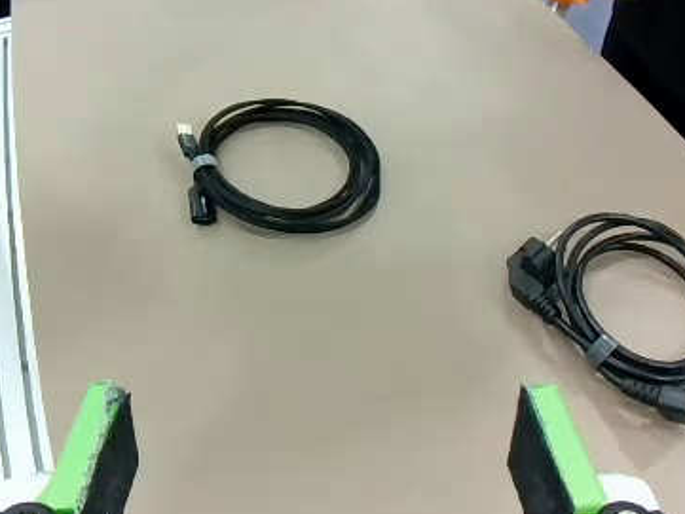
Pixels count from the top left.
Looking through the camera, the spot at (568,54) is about sixty-nine centimetres away.
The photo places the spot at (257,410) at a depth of forty-two centimetres.
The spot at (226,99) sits sixty-one centimetres from the camera.
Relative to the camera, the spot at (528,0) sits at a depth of seventy-six centimetres.
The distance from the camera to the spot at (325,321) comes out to forty-six centimetres.
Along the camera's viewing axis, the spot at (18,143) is fifty-six centimetres out.
